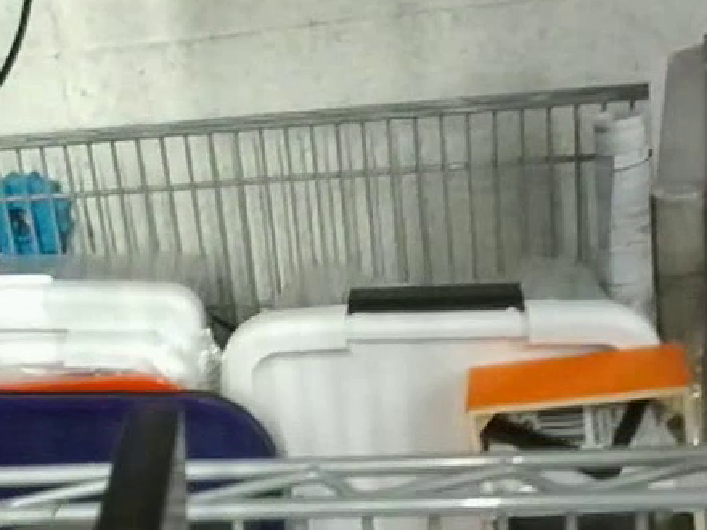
The distance from the camera to pixel [598, 185] comes out to 90.1 centimetres.
Of the two, pixel [74, 379] and pixel [359, 497], the farther is pixel [74, 379].
Pixel [500, 366] is at a depth of 76.8 centimetres.
The depth at pixel [629, 355] is 74.4 centimetres.
